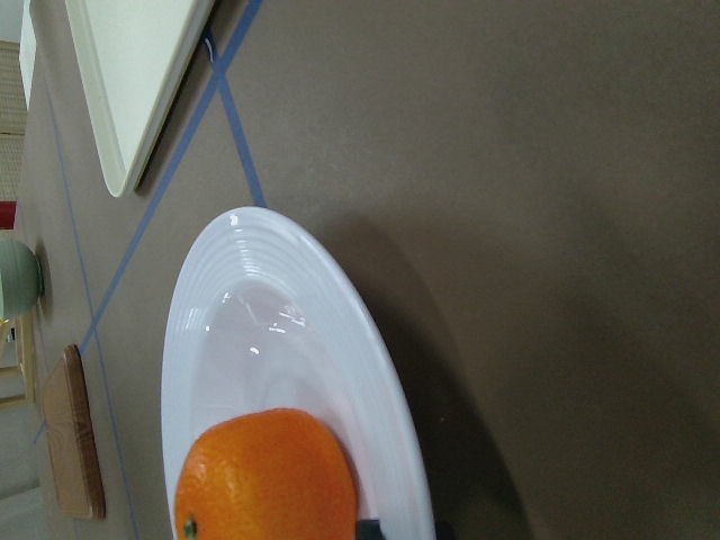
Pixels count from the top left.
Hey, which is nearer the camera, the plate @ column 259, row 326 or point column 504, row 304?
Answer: point column 504, row 304
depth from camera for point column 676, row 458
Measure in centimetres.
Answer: around 11.8 centimetres
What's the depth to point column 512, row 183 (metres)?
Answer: around 0.144 metres
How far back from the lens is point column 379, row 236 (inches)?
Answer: around 7.5 inches
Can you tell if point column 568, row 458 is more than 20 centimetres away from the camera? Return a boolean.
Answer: false
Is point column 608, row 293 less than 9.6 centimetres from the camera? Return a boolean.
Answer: false
